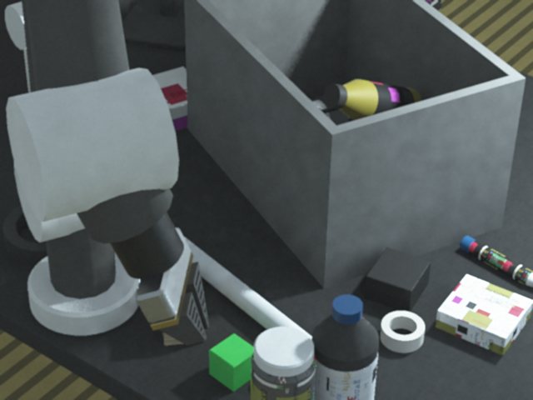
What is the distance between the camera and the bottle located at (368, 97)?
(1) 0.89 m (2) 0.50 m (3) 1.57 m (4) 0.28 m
3
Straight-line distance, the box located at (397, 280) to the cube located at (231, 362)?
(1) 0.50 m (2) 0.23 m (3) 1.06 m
2
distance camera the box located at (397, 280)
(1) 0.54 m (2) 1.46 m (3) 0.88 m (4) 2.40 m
2
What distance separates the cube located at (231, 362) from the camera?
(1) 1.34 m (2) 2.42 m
1
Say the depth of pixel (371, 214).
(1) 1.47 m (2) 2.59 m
1
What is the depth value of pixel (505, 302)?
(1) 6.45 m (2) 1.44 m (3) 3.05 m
2
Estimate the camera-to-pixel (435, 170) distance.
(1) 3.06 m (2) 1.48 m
2
